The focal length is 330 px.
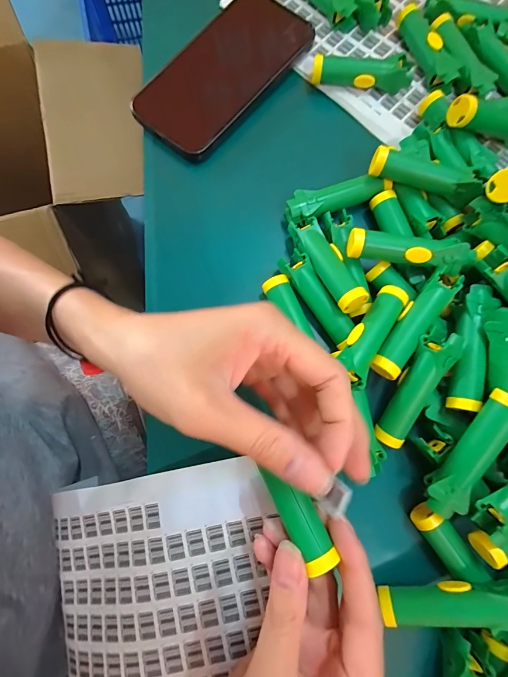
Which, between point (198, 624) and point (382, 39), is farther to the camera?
point (382, 39)

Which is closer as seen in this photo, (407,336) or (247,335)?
(247,335)

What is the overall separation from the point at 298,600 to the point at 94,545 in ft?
0.490

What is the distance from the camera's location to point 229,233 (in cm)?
31.8

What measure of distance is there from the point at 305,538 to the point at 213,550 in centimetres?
7.3

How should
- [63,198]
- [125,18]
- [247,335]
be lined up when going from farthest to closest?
[125,18] → [63,198] → [247,335]

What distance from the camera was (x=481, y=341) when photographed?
205 mm

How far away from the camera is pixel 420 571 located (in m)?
0.202

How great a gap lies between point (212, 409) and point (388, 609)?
6.71 inches

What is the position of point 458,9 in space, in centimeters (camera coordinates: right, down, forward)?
(17.6, -28.3, 28.3)

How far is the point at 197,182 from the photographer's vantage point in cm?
28.8

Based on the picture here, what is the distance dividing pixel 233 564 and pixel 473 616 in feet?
0.443

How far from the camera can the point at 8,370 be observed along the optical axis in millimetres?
354

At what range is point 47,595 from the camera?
10.76 inches

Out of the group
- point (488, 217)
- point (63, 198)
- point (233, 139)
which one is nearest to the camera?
point (488, 217)

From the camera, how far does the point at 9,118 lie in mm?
744

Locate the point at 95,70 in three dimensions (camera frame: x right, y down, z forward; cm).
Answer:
(-26.4, -44.6, 54.8)

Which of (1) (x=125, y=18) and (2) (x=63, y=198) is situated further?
(1) (x=125, y=18)

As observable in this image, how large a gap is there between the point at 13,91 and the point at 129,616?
92.4cm

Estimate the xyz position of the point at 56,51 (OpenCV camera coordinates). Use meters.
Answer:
(-0.333, -0.483, 0.554)

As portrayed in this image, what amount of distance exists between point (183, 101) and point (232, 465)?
1.096 ft

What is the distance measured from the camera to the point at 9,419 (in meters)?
0.303

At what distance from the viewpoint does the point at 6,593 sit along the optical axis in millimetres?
268
